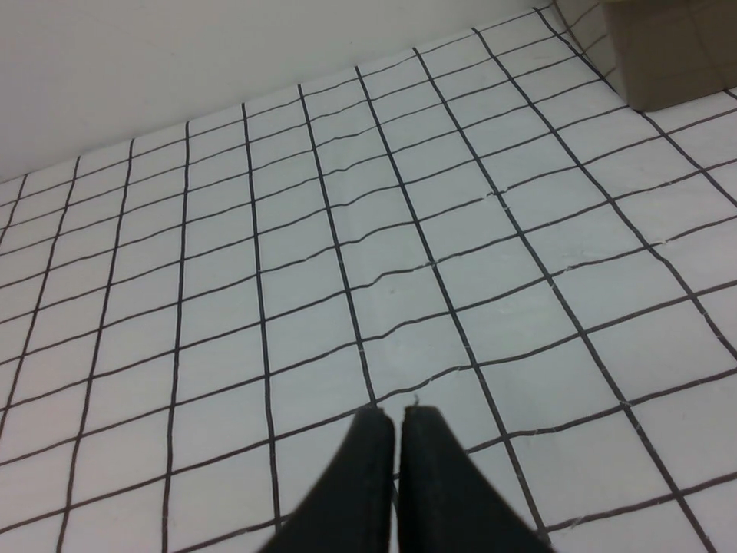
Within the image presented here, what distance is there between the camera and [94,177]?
1.738 feet

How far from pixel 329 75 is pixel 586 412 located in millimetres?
373

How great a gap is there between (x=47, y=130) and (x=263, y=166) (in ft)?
0.656

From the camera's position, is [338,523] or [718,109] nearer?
[338,523]

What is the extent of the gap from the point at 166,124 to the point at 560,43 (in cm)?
30.8

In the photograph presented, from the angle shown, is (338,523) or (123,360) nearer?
(338,523)

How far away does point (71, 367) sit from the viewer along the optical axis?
0.370 meters

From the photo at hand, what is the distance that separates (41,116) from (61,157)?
0.037m

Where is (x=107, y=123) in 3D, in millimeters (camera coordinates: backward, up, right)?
(-556, 121, -206)

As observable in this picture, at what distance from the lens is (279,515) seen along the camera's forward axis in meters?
0.268

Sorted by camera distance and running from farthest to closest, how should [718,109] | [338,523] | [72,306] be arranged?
[72,306] → [718,109] → [338,523]

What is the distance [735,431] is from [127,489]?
0.792 feet

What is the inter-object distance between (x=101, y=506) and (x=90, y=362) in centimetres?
9.7

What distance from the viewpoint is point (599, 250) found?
324 mm

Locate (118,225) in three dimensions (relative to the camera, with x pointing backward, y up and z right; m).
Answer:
(-0.469, 0.034, -0.167)

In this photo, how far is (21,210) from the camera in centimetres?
52.1

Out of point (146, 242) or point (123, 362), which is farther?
point (146, 242)

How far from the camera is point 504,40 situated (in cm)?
50.8

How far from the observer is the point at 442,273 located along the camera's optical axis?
1.130 feet

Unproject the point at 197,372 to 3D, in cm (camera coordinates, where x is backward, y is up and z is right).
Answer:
(-34.1, -4.7, -8.4)

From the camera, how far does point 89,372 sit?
1.190 ft

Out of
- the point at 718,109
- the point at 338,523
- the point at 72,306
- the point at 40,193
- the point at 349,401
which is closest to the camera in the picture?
the point at 338,523

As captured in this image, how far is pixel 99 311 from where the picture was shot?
40.1cm
